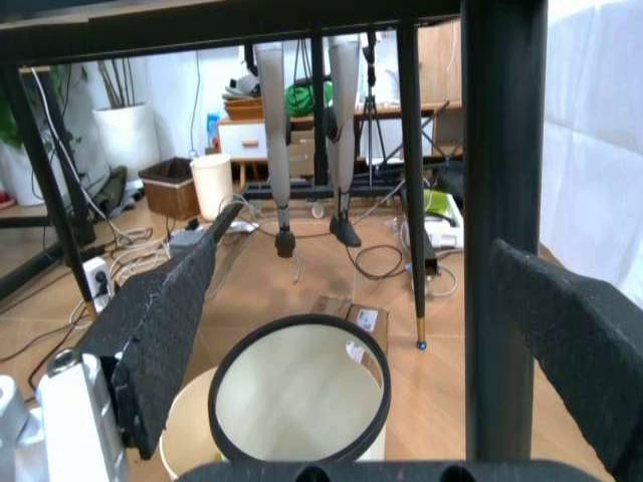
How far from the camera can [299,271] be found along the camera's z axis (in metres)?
1.493

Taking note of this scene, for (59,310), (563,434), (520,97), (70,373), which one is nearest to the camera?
(70,373)

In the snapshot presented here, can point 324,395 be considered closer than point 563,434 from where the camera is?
Yes

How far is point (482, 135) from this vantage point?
0.194m

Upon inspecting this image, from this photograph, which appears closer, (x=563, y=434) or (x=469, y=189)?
(x=469, y=189)

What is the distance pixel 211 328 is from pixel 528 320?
1238mm

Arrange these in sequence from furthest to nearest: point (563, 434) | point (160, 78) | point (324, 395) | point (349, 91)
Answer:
point (160, 78)
point (349, 91)
point (563, 434)
point (324, 395)

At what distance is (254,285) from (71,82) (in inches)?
88.54

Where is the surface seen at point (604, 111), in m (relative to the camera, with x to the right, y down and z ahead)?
(0.898, -0.306, 1.005)

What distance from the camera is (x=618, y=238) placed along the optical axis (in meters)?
0.959

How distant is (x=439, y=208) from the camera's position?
5.666 feet

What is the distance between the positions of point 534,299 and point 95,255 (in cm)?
206.2

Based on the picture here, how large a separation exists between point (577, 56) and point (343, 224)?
3.039 ft

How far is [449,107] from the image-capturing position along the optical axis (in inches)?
79.85

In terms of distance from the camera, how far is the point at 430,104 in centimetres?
202.7

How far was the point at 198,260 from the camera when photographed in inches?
4.21

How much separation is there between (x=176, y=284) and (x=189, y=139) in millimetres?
2792

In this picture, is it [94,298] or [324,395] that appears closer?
[324,395]

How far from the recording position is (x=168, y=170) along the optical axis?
7.510 ft

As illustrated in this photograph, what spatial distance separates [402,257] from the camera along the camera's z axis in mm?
1519

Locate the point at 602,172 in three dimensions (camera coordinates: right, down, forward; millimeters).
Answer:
(903, -167, 1017)

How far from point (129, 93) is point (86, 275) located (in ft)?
5.222

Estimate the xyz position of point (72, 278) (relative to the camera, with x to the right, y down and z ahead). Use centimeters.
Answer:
(-120.4, 13.3, 159.0)
